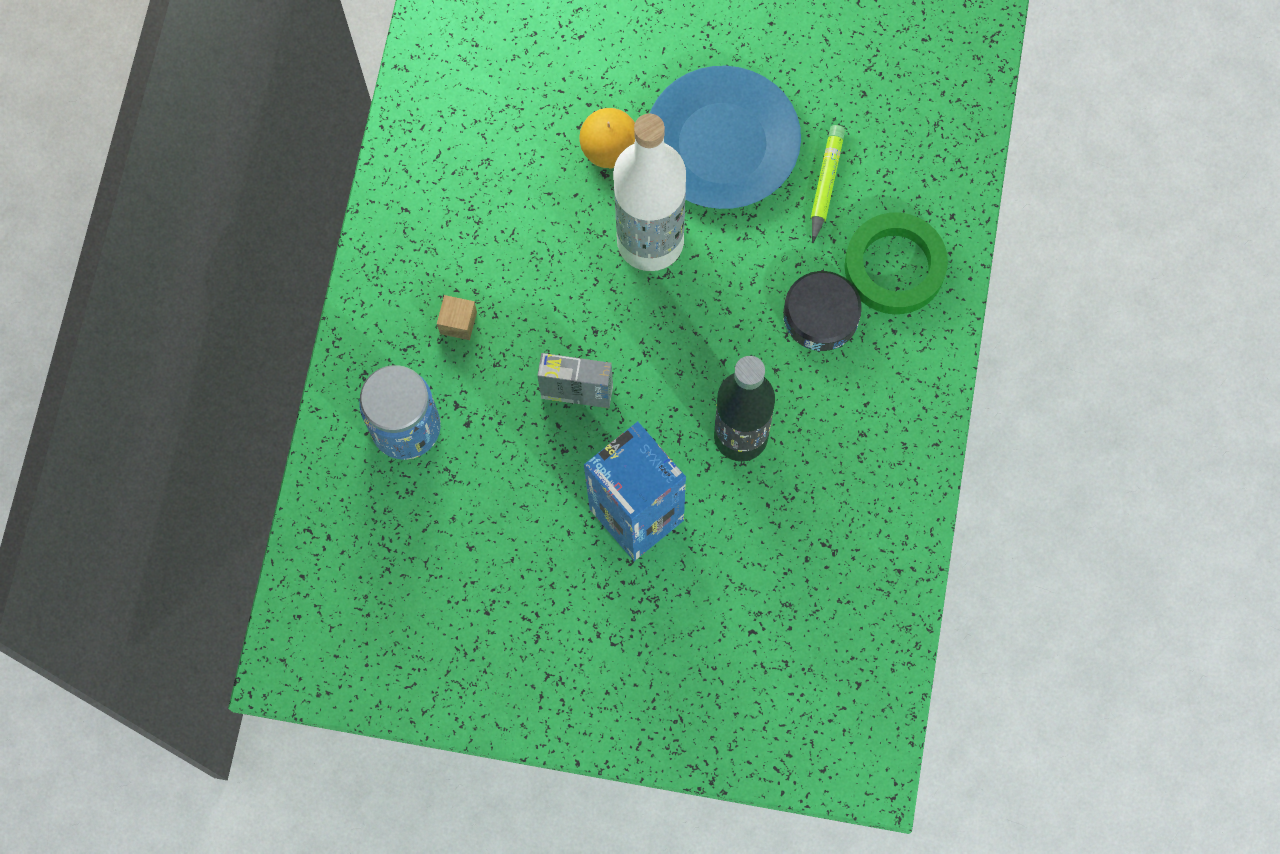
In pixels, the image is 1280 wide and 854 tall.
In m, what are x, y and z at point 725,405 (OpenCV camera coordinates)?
(0.088, -0.022, 2.136)

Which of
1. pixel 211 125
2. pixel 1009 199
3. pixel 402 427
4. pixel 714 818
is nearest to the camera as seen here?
pixel 402 427

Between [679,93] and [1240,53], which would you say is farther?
[1240,53]

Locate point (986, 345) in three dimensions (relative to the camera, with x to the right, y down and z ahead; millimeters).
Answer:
(525, -123, 3142)

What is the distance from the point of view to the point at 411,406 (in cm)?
218.0

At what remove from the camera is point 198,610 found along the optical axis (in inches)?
104.05

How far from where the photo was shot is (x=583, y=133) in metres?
2.336

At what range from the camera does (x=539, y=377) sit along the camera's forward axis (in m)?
2.223

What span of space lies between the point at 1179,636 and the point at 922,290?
0.964 metres

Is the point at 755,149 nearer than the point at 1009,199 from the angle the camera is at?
Yes

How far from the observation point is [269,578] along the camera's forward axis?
2.243 metres

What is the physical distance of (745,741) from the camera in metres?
2.189

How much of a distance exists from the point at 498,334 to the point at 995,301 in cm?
109.8

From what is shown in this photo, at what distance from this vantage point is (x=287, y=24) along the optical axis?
8.501 feet

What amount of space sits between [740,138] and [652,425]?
35.7 centimetres

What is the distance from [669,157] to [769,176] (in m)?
0.252

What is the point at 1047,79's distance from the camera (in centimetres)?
326.6
